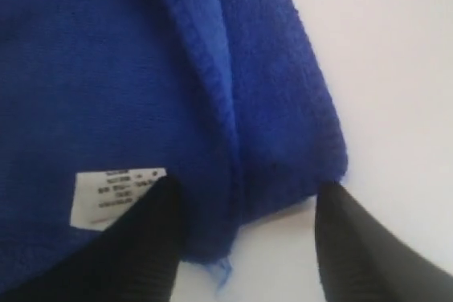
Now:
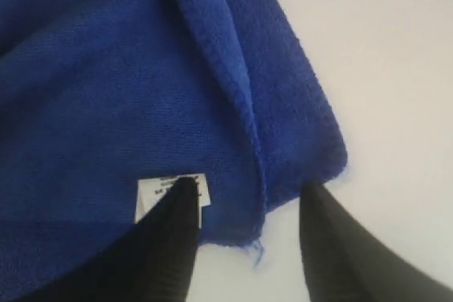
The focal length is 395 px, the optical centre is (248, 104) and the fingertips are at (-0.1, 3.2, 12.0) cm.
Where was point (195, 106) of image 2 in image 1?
[156, 83]
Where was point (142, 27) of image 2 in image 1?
out of view
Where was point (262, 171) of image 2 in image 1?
[239, 172]
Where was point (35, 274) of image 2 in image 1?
out of view
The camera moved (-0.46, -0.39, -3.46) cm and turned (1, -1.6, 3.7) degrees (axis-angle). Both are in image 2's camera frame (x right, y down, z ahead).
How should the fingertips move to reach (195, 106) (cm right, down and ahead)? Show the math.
Match in image 1: (156, 83)
Lens distortion: small
Corrected for the turn = (156, 83) rotated by (-1, 1.6, -3.7) degrees = (167, 96)
Shift in x = 167 − 195 = -28 px
Pixels from centre = 167 − 248 = -81 px
Depth = (focal length × move right − pixels from centre × move ahead) / shift = (395 × (-0.46) − (-81) × (-3.46)) / (-28) = (-181.7 − 280.26) / (-28) = -461.96 / (-28) = 16.5 cm
Right of the camera = (x − centre x) × depth / focal length = (195 − 248) × 16.5 / 395 = -2.2 cm
Down from the camera = (y − centre y) × depth / focal length = (106 − 104) × 16.5 / 395 = 0.1 cm
From the fingertips = (right, down, depth) − fingertips = (-2.2, 0.1, 16.5) − (-0.1, 3.2, 12.0) = (-2.1, -3.1, 4.5) cm
Would the fingertips close on that exact spot? no
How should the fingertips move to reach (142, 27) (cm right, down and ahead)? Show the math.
Match in image 1: out of view, so can't triangulate
Estimated depth ≈ 17.5 cm
Right of the camera = (x − centre x) × depth / focal length = (142 − 248) × 17.5 / 395 = -4.7 cm
Down from the camera = (y − centre y) × depth / focal length = (27 − 104) × 17.5 / 395 = -3.4 cm
From the fingertips = (right, down, depth) − fingertips = (-4.7, -3.4, 17.5) − (-0.1, 3.2, 12.0) = (-4.6, -6.6, 5.5) cm
Would the fingertips close on that exact spot? no
